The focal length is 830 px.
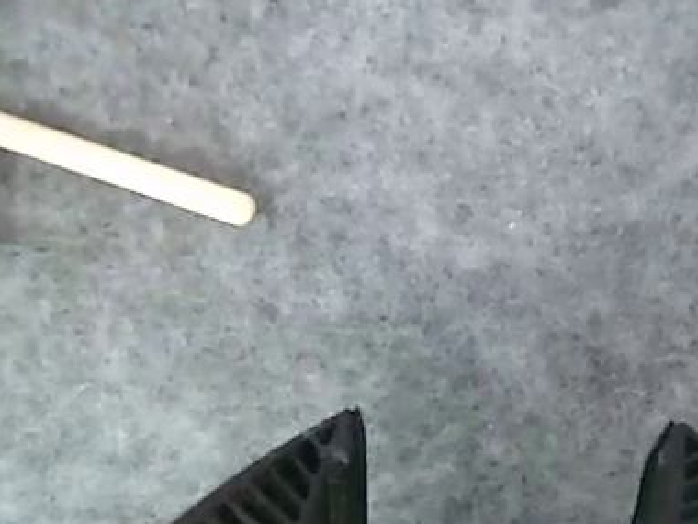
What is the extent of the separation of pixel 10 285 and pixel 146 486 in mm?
42

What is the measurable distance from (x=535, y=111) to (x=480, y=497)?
6.8 cm

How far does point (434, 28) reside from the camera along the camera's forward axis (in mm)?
150

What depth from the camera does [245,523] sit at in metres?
0.10

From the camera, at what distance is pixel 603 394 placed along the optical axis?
13.7 cm

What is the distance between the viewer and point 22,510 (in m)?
0.14

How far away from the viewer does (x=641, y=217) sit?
0.14 m

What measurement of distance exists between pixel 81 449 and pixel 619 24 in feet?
0.39

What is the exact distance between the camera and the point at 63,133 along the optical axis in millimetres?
149

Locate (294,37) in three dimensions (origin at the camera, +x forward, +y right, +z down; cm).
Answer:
(15.2, -0.9, -4.0)

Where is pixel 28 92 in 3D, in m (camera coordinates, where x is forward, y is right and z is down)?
(0.154, -0.056, -0.030)

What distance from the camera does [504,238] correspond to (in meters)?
0.14

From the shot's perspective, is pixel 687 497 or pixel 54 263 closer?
pixel 687 497

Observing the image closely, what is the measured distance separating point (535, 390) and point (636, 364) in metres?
0.02

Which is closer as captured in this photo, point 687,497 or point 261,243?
point 687,497

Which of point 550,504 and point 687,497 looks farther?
point 550,504

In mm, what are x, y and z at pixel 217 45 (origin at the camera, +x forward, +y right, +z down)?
(153, -23, -38)

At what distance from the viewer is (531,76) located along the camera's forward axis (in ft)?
0.48

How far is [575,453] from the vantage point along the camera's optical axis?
136mm

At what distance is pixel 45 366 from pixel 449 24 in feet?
0.30
